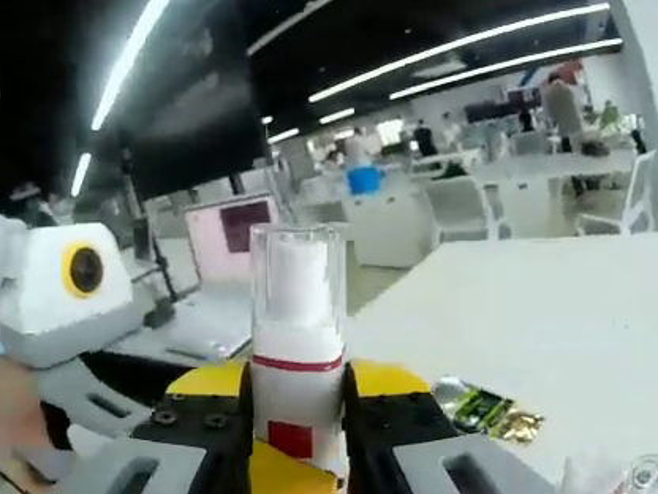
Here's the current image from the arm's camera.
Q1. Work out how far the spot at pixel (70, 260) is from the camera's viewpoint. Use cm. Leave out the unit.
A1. 12.0

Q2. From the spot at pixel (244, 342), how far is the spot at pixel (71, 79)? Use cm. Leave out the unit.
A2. 328.0

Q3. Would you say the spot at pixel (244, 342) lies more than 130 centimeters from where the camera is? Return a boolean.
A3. false

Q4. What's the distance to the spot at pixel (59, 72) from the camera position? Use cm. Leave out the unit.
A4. 199.6

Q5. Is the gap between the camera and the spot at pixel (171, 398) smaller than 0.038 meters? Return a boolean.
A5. false

